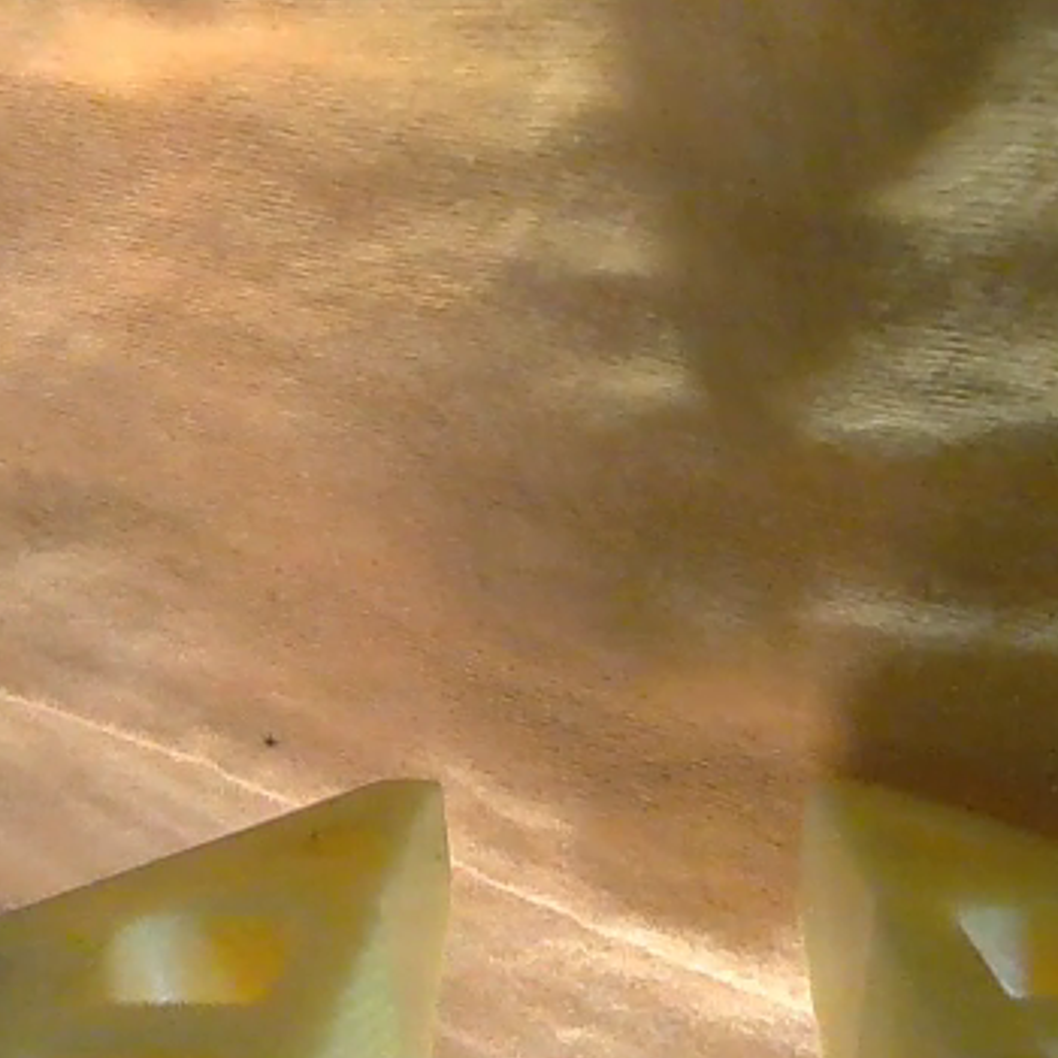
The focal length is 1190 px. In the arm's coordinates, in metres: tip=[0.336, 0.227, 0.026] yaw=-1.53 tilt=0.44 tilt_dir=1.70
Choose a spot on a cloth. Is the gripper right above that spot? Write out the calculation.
Cloth: pixel (621, 249)
Going straight down, the gripper lands at: (668, 753)
Offset right in the image ≈ -0.004 m
Offset up in the image ≈ 0.044 m
Image right, in the arm's axes = (cos(yaw), sin(yaw)) = (cos(-1.53), sin(-1.53)) = (0.041, -0.999)
Image up, in the arm's axes = (-sin(yaw), cos(yaw)) = (0.999, 0.041)
Move = offset right * image right + offset up * image up = -0.004 * (0.041, -0.999) + 0.044 * (0.999, 0.041) = (0.044, 0.006) m
New position = tip + move = (0.336, 0.227) + (0.044, 0.006) = (0.380, 0.233) m
Distance to move = sqrt(0.044^2 + 0.006^2) = 0.044 m
Lined up (within 0.02 m)? 0.044 >= 0.02, so no
